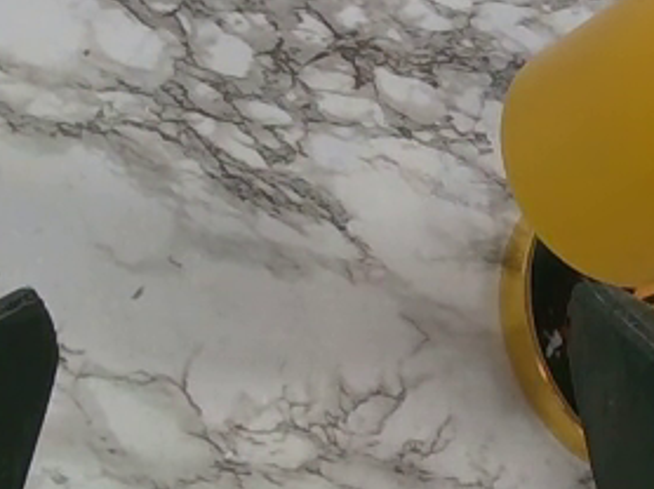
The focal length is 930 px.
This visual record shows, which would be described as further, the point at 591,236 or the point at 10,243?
the point at 10,243

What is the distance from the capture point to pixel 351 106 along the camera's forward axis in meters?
0.428

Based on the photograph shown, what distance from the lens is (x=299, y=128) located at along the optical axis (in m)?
0.415

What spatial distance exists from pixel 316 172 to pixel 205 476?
13.8 cm

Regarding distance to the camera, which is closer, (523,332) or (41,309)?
(41,309)

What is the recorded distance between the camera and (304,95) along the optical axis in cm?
42.1

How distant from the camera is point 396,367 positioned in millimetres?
400

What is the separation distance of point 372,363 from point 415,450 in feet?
0.132

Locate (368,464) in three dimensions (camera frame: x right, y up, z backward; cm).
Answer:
(1.7, -9.0, -38.3)

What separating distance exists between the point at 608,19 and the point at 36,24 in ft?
0.800

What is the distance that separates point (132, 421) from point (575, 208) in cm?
18.9

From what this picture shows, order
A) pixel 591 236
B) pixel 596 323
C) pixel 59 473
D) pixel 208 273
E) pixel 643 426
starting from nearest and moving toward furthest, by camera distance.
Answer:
1. pixel 643 426
2. pixel 596 323
3. pixel 591 236
4. pixel 59 473
5. pixel 208 273

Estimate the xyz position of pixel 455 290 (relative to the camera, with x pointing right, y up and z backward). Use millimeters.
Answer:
(59, -21, -421)

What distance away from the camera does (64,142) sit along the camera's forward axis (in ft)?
1.229

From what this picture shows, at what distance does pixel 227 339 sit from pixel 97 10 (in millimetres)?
152

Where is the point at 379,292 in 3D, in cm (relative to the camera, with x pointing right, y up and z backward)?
(2.3, -2.1, -40.7)

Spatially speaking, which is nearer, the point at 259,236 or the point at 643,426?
the point at 643,426

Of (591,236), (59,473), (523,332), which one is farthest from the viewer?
(523,332)

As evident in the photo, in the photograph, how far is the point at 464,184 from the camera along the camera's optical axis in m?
0.439

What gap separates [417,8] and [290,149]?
0.110 metres

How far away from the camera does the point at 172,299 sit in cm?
37.3

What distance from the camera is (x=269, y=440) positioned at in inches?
14.62

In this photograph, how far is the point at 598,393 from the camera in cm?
13.5
